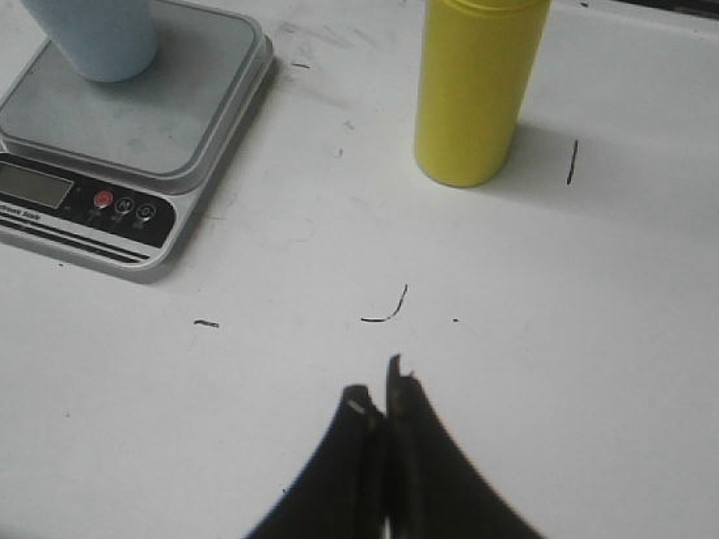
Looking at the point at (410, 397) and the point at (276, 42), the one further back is the point at (276, 42).
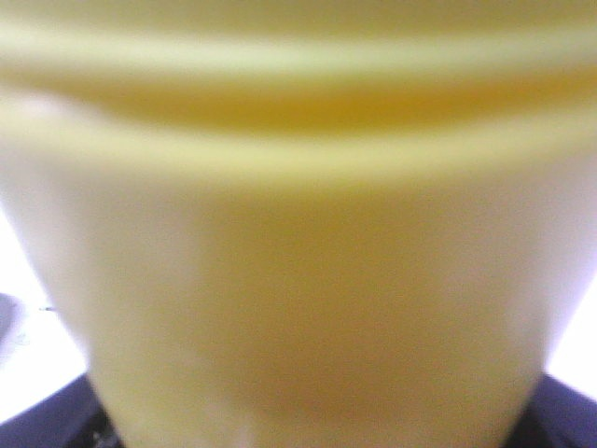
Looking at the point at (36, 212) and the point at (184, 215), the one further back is the point at (36, 212).
